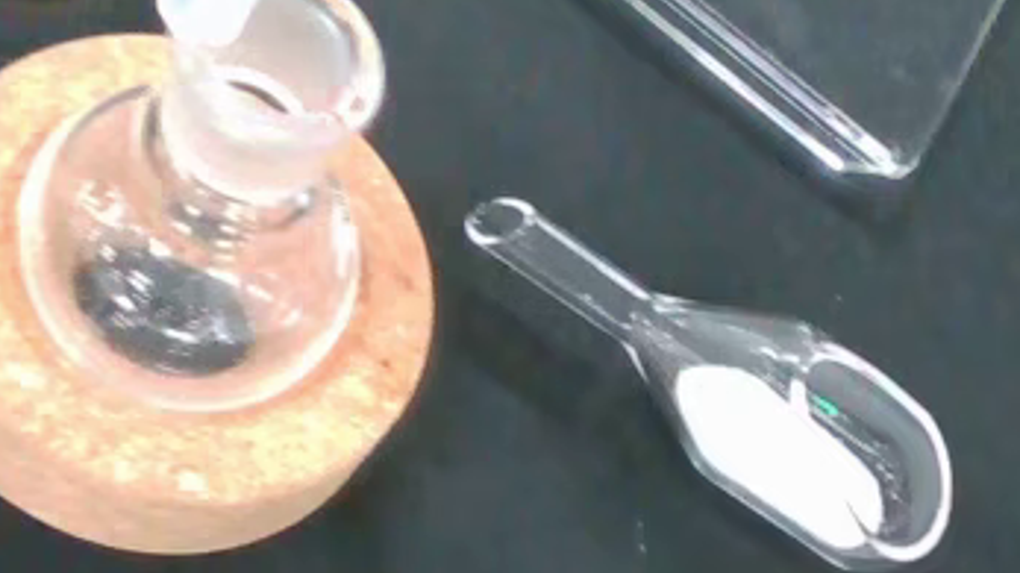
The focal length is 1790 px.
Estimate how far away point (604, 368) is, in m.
0.343
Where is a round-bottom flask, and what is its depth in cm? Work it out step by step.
Position in the image: (192, 262)
Endpoints: (142, 89), (333, 346)
Span in pixels = √((333 - 142)² + (346 - 89)²) = 320 px
True span ≈ 4.8 cm
Depth = focal length · true span / span in pixels = 1790 · 4.8 / 320 = 26.9 cm
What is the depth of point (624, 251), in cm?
35.3
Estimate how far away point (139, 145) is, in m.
0.259
